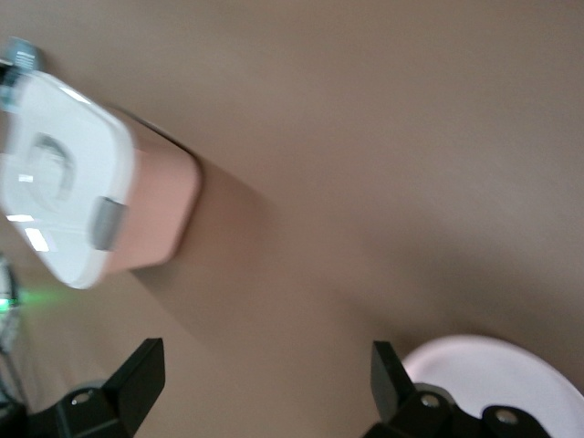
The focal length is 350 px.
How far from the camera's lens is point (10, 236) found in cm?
88.3

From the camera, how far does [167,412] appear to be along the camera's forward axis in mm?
578

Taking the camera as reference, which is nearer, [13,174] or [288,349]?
[288,349]

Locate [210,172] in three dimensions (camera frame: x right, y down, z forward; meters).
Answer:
(-0.128, -0.074, 0.539)

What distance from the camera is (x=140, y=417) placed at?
127mm

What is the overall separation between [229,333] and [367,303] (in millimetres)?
218

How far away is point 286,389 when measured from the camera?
46.2 cm

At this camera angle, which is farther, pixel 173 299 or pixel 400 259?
pixel 173 299

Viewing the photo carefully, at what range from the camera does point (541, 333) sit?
0.324 meters

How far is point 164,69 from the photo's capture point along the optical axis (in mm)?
598

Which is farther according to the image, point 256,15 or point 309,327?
point 256,15

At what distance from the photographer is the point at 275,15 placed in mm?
482

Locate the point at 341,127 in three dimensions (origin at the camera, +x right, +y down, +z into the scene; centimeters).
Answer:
(5.8, -11.3, 42.9)

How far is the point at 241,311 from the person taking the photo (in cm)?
50.3

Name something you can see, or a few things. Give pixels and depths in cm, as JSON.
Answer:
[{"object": "pink plate", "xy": [497, 374], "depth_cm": 33.8}, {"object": "box", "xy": [73, 182], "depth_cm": 48.3}]

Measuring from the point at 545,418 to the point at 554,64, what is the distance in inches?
12.75

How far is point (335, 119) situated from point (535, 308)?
29.1cm

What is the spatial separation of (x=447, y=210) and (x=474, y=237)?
37 mm
